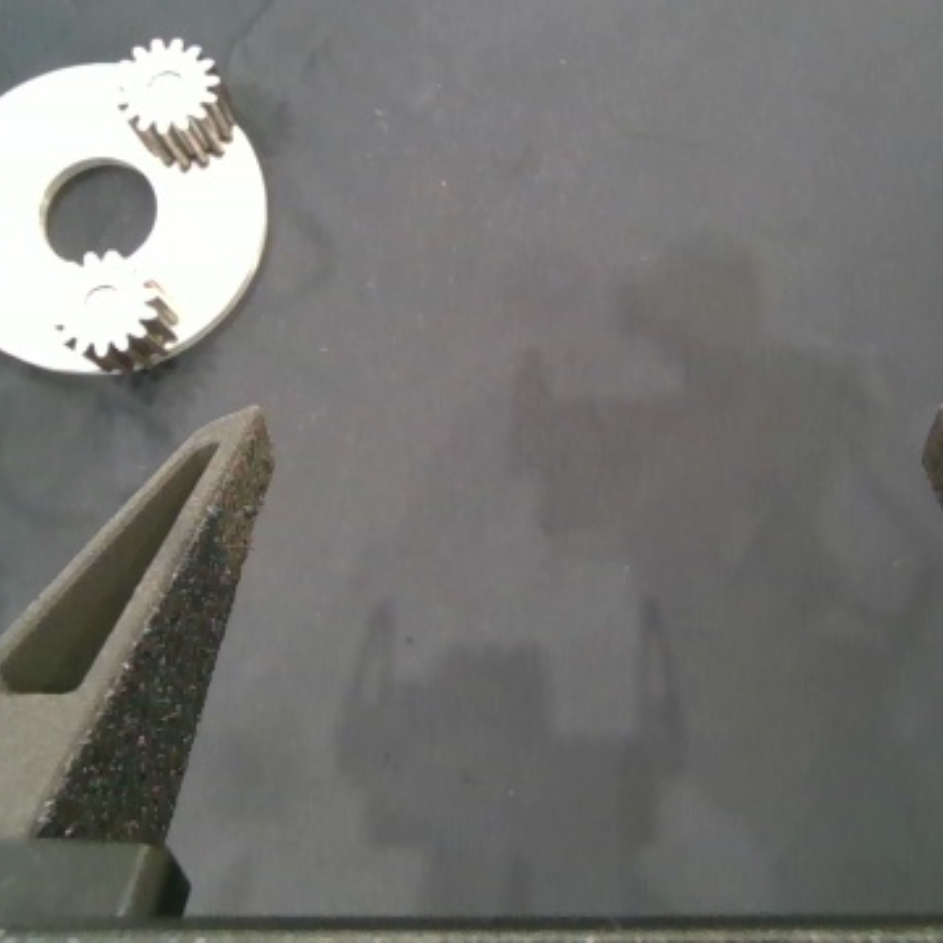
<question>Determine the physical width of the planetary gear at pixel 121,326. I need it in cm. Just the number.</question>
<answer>3.9</answer>
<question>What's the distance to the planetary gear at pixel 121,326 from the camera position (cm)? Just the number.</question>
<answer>33.0</answer>
